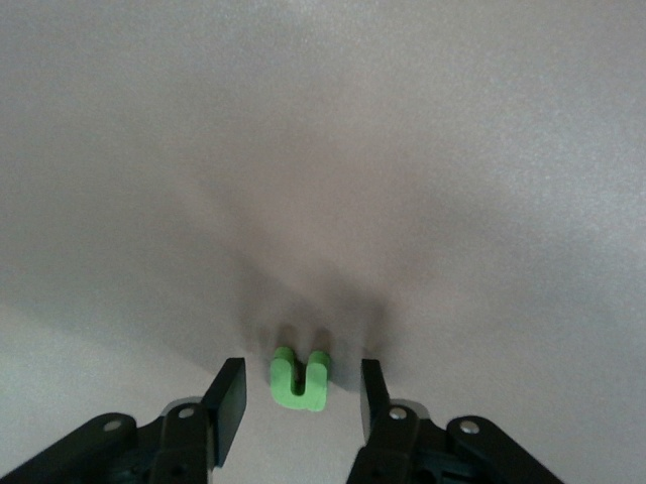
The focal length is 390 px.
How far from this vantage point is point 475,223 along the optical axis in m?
0.134

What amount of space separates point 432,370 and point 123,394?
138mm

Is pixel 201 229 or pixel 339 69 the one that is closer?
pixel 339 69

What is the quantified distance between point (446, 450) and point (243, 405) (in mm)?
86

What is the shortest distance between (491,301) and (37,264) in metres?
0.182

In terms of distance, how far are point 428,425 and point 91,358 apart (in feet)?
0.483

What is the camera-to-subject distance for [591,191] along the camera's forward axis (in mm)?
126

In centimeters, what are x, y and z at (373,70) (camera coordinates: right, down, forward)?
(1.5, -5.6, 12.3)

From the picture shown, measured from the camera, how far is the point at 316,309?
15.2 centimetres

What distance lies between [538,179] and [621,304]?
55 mm

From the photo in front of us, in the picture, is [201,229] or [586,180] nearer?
[586,180]

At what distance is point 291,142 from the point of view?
13.4 centimetres

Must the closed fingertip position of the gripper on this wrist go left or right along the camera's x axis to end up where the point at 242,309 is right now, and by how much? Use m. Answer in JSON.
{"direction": "left", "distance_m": 0.023}

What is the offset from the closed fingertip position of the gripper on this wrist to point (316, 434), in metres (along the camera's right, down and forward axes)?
(0.006, 0.020, 0.007)

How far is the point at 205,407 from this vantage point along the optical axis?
0.120 m

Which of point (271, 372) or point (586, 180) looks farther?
point (271, 372)

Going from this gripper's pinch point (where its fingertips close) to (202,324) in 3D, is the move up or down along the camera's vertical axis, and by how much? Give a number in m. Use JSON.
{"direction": "up", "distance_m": 0.030}

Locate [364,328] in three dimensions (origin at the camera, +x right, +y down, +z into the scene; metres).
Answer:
(0.015, 0.032, 0.152)

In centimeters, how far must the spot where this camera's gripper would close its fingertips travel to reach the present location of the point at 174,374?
5.7

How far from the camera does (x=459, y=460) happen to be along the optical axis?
0.101 meters

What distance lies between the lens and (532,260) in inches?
5.35

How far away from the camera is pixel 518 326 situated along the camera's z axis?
0.472 ft

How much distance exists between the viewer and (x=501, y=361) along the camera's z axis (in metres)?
0.149

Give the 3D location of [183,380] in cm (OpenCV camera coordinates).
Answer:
(-6.3, 5.9, 17.1)

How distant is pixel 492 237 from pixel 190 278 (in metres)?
0.114
